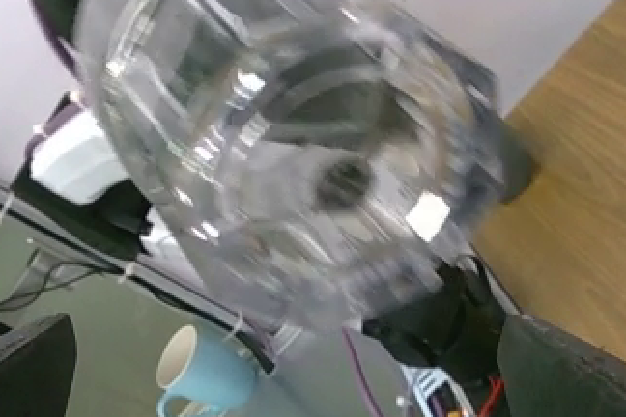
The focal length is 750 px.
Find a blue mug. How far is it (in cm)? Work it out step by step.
Pixel: (205, 371)
Opposite edges: (157, 375), (256, 375)
Apparent size = 256 − 157 = 99 px
Physical size ≈ 12.2 cm
Distance = focal length × physical size ÷ apparent size = 750 × 12.2 ÷ 99 = 92.4 cm
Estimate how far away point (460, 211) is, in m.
0.140
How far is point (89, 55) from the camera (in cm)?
16.8
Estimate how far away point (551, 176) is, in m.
0.719
